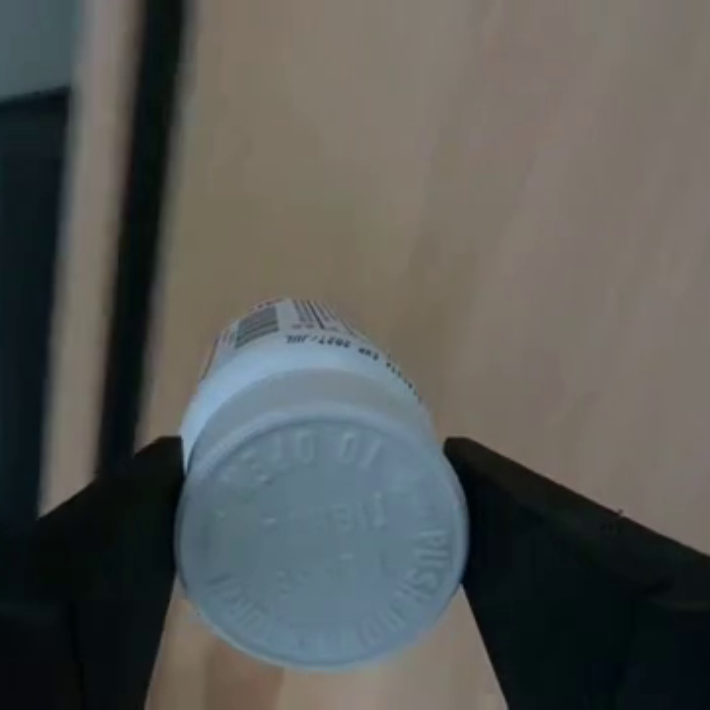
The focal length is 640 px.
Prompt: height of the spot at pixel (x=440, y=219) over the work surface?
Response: 0.0in.

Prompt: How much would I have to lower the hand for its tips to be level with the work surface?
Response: 3.3in.

